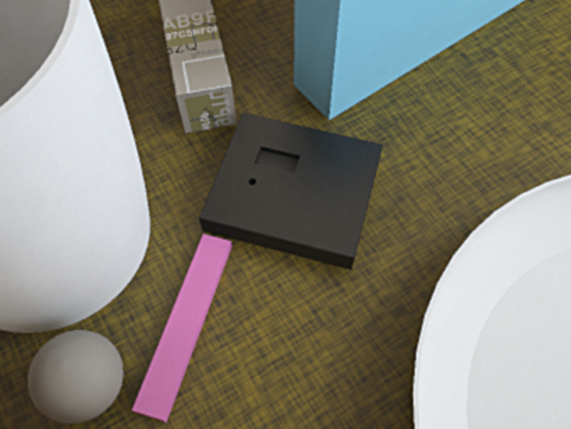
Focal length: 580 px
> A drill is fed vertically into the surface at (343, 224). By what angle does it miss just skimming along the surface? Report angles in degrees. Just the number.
90
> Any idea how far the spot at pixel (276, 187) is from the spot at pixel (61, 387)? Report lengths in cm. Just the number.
15
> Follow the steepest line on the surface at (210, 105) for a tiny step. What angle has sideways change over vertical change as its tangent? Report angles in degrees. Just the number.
0
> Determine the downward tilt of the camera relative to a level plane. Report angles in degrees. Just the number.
61
